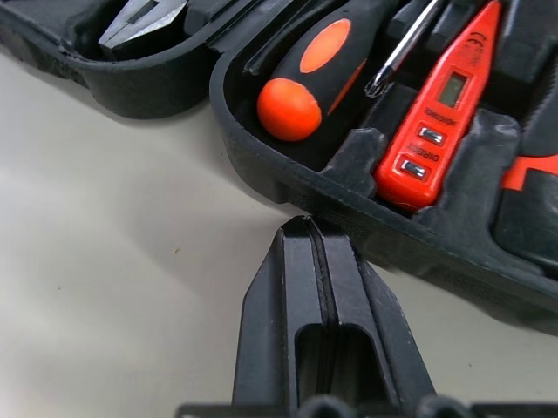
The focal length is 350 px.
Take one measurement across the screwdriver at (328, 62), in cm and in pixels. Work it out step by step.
Physical size: about 2.3 cm
Endpoints: (297, 41), (354, 81)
Size in the image = sqrt((354 - 297)^2 + (81 - 41)^2) = 70 px
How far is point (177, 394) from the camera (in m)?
0.085
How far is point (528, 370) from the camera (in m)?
0.086
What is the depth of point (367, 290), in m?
0.068
